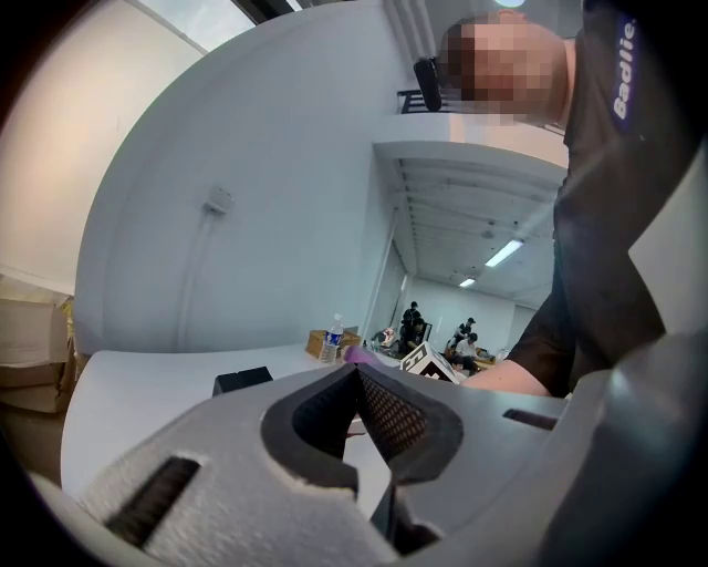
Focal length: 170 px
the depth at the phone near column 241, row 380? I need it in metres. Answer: ~0.26 m.
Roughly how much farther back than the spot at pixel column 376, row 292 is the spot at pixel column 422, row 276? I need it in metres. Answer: ~2.61 m.
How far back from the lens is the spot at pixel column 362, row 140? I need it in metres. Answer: ~1.12 m.
